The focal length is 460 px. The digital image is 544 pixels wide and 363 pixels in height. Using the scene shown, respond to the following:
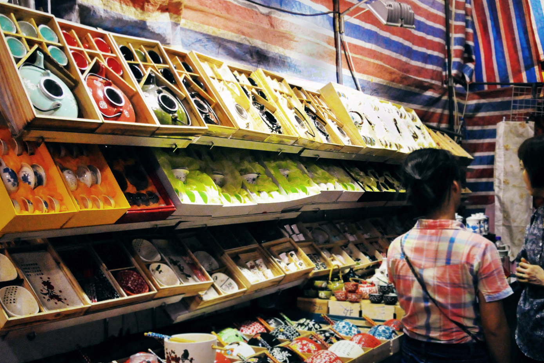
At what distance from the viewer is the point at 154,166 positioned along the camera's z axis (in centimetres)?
217

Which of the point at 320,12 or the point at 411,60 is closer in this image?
the point at 320,12

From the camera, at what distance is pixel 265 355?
7.18 ft

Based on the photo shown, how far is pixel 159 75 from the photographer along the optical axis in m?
2.17

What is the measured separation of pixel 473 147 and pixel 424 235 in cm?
553

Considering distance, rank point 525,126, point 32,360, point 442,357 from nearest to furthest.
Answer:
point 442,357, point 32,360, point 525,126

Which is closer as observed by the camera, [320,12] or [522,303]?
[522,303]

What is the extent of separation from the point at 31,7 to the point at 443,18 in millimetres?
5733

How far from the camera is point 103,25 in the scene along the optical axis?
2.55 m

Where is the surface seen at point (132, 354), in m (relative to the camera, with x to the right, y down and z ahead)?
(-0.68, 0.84, 2.26)

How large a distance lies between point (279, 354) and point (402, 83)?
4.38 meters

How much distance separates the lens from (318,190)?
9.81 feet

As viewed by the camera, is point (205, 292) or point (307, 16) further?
point (307, 16)

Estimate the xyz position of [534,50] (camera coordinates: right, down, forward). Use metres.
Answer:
(3.48, -1.74, 6.16)

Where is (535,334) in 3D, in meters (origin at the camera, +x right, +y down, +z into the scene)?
(1.22, 0.71, 2.16)

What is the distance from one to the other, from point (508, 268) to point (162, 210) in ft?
11.2

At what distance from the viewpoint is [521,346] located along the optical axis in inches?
87.8

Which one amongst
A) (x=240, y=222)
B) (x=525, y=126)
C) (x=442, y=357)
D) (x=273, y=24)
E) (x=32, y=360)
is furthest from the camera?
(x=525, y=126)

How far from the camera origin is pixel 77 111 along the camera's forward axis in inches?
68.1

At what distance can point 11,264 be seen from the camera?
1747 mm

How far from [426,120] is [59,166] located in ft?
17.5

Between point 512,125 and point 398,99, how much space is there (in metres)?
1.33

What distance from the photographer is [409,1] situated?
5.86 metres
